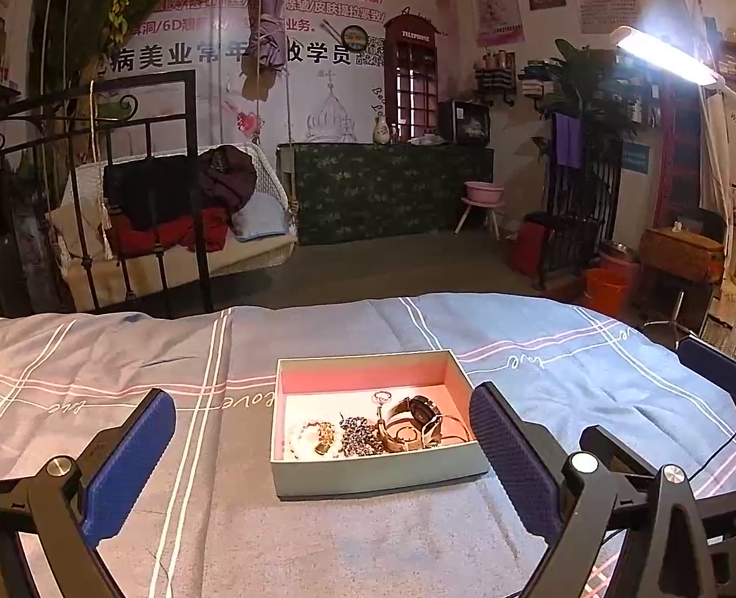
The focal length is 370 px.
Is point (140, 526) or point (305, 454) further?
point (305, 454)

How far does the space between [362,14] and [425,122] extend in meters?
1.18

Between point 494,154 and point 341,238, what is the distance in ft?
5.78

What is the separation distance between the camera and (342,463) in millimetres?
272

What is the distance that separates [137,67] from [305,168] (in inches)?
59.21

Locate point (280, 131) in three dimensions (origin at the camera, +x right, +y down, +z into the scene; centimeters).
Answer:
(-65.8, -131.1, 260.8)

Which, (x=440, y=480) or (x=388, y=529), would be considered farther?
(x=440, y=480)

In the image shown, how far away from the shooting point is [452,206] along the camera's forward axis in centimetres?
312.2

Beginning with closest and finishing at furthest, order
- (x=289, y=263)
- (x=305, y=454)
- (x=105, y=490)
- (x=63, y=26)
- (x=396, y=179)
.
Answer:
(x=105, y=490) < (x=305, y=454) < (x=63, y=26) < (x=289, y=263) < (x=396, y=179)

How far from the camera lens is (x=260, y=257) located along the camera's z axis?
1.56 metres

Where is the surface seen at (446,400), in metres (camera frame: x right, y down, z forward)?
(0.094, 0.118, 0.414)

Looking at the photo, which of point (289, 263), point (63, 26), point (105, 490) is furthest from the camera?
point (289, 263)

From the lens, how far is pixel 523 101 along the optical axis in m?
2.73

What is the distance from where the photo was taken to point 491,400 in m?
0.10

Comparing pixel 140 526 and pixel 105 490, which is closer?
pixel 105 490

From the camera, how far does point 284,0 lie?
2.17 metres

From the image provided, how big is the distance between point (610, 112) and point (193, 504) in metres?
2.90

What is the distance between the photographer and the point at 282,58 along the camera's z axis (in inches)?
82.13

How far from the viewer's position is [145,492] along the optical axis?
263mm

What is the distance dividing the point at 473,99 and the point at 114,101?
3.13 meters

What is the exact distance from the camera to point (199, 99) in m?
2.20

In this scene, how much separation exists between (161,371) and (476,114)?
349.4 cm

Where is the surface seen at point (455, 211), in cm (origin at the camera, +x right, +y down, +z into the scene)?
(79.4, -76.4, 315.7)
